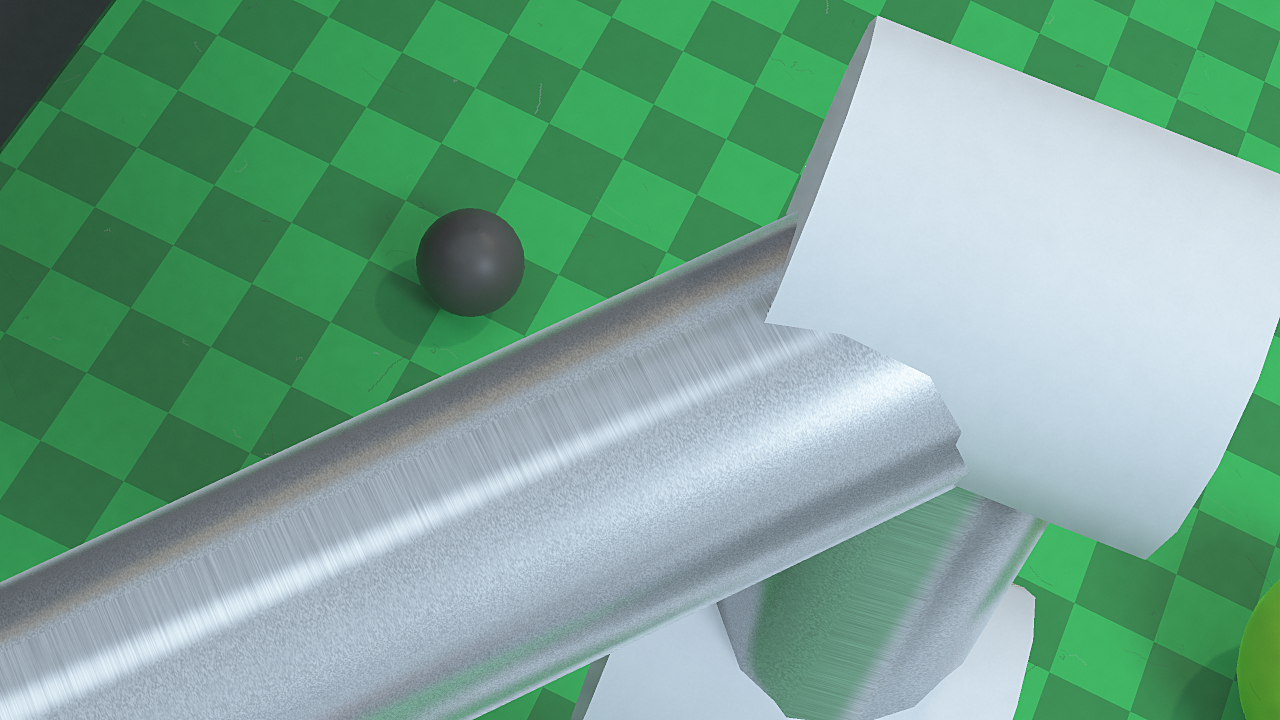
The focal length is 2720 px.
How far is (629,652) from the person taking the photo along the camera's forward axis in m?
0.59

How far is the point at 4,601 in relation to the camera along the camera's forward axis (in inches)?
19.60

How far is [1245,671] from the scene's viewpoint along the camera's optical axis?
83.4 centimetres

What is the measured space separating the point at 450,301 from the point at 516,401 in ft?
1.19

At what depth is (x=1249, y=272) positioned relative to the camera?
1.628ft

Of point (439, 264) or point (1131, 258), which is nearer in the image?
point (1131, 258)

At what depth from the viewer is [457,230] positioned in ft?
2.81

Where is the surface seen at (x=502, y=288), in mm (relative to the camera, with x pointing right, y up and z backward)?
(-43, 23, -860)

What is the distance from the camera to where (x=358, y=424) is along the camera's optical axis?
1.680ft

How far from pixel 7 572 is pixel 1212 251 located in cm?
42.2

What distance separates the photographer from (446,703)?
0.50 meters

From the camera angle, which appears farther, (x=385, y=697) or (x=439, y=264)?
(x=439, y=264)

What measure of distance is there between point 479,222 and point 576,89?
102 millimetres

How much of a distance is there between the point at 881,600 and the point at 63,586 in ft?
0.54

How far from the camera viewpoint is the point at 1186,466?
499 millimetres

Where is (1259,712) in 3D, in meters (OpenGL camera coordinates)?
(0.188, -0.107, -0.826)

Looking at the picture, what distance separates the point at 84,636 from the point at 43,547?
1.059 ft

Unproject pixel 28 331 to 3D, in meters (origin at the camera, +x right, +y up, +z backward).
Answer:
(-0.188, 0.009, -0.840)

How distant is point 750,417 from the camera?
0.50m

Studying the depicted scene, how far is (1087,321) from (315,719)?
0.16 metres
